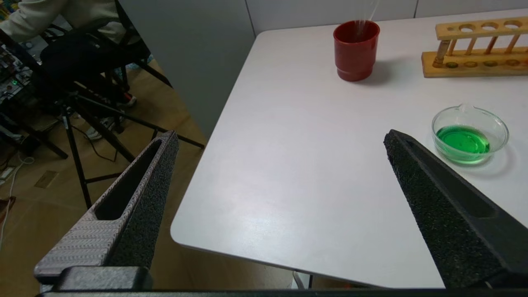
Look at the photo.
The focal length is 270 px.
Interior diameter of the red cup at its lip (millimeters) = 73
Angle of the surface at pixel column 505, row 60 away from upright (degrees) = 86
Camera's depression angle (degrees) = 51
